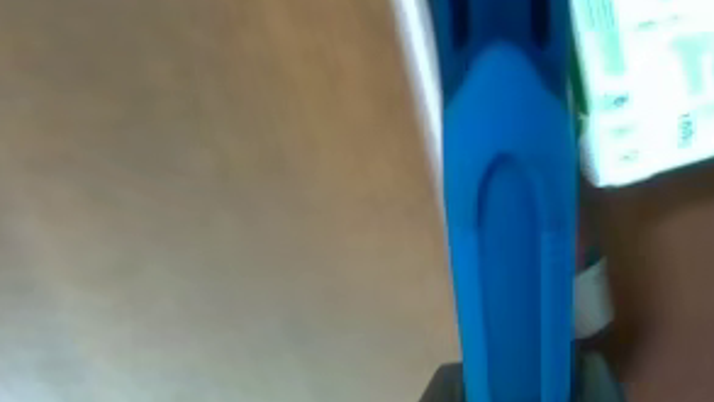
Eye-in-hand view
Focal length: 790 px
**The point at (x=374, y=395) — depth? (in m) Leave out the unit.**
0.282

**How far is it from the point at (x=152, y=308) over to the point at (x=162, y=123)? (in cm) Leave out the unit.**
6.0

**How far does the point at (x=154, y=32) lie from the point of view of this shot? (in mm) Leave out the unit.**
247

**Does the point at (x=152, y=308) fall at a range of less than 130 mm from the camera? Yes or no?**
no

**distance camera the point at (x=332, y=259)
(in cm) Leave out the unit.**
26.8

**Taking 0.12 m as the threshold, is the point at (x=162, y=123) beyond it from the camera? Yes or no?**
yes

